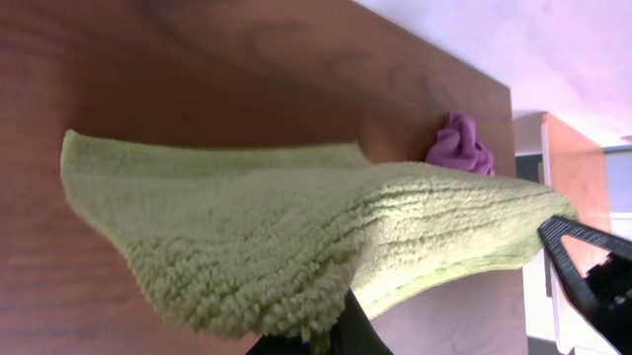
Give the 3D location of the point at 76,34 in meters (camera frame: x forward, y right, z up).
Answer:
(0.223, -0.170, 0.101)

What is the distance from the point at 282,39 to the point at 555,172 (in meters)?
1.132

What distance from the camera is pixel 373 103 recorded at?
44.6 centimetres

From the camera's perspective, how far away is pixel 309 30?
373mm

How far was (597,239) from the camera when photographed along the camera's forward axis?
216 mm

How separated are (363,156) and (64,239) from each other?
32.0 cm

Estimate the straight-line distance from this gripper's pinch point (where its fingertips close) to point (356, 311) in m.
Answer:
0.027

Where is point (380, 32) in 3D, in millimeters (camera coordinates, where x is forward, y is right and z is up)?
(467, 92, 214)

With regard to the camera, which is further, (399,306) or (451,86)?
(451,86)

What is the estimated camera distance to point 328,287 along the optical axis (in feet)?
0.250

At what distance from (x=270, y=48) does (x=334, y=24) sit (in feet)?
0.378

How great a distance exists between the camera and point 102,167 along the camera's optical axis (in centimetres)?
22.5

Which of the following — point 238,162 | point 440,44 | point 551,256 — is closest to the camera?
point 551,256

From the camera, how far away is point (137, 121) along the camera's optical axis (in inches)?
9.69

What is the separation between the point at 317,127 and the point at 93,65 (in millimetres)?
217

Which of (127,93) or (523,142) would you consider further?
(523,142)

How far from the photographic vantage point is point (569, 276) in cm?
22.0

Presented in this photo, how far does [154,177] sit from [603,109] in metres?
1.381

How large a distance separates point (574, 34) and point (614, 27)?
0.055 m

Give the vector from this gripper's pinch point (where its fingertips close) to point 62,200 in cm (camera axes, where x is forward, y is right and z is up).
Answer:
(11.7, -17.0, 1.8)

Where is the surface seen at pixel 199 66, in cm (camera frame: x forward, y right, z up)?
(28.2, -10.4, 9.9)

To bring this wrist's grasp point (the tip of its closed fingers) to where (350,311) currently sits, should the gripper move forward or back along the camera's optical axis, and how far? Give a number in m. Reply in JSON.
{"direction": "back", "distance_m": 0.025}

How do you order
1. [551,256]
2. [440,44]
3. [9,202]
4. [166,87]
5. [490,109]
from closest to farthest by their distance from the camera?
[9,202]
[551,256]
[166,87]
[440,44]
[490,109]

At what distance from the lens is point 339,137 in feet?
1.298

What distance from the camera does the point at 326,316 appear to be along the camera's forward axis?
0.067m

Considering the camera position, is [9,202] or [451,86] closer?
[9,202]

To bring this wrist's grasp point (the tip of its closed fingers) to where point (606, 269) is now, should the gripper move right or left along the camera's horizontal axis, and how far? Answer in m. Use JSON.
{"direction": "right", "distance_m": 0.206}
